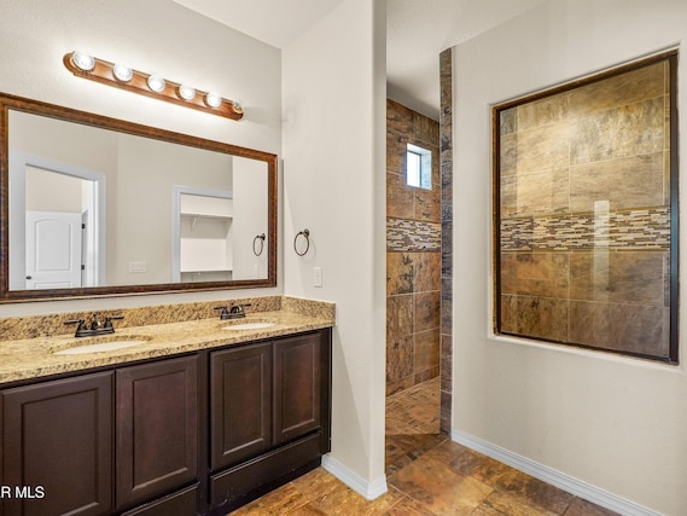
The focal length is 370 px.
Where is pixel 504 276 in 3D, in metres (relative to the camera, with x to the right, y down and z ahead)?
(1.06, 0.12, 2.41)

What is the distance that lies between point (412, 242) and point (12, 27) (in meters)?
3.12

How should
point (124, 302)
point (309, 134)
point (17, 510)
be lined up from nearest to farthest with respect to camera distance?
point (17, 510) → point (124, 302) → point (309, 134)

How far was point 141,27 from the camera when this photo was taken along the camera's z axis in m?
2.08

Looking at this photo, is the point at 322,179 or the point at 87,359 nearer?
the point at 87,359

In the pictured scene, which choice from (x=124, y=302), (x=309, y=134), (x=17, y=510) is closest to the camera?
(x=17, y=510)

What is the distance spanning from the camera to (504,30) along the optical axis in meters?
2.36

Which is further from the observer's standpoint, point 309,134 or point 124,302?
point 309,134

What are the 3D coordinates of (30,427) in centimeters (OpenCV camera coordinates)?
(-114, 61, 134)

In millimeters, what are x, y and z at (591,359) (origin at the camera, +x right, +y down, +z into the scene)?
(1356, 556, 1991)

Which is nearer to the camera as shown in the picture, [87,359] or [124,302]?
[87,359]

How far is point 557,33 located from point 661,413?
2105 mm

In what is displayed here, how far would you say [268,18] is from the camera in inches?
91.7

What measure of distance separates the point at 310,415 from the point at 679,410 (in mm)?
1845

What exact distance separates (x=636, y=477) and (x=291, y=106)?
2.95 meters

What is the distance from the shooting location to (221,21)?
2349 mm

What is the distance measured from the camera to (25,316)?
1728mm

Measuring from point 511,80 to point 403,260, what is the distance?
5.82ft

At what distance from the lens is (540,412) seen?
2.19m

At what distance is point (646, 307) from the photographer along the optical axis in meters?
1.83

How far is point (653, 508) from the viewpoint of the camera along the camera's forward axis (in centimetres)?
177

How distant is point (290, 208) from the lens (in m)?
2.61

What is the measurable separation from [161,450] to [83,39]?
207 cm
